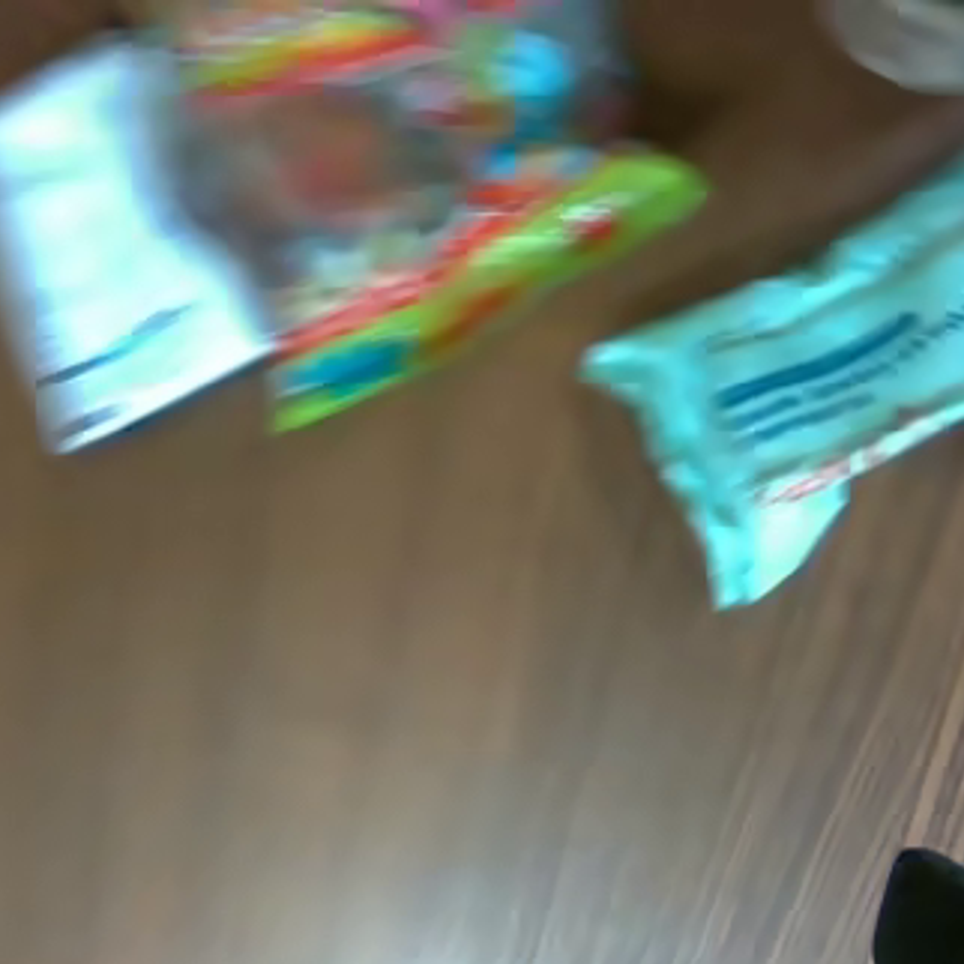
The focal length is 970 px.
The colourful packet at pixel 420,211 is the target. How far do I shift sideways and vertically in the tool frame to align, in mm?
2 mm to the right, then 40 mm up.
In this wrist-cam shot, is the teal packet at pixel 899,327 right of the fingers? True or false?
True.
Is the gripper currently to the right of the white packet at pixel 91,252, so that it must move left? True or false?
True.
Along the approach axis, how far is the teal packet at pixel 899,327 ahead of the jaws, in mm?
172 mm.
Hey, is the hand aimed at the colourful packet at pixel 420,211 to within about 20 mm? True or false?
False.
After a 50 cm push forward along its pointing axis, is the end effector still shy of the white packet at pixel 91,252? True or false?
False.
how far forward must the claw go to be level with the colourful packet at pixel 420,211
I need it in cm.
22.8 cm.
